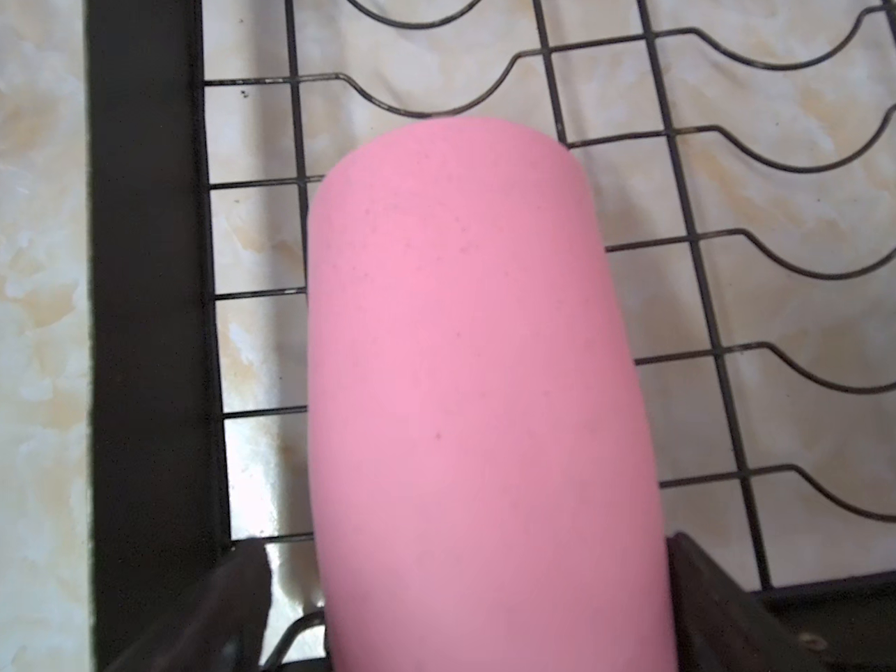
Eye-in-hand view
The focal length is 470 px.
- Horizontal centring check: should the black dish rack near 159,462 move left or right, with the camera held still?
A) right B) left
- A
- Which direction, right or left, would a robot push the black dish rack near 159,462 to get it to the solid pink cup near 484,491?
A) left B) right
- B
- Approaching the solid pink cup near 484,491: gripper up or down in frame?
A) down B) up
- B
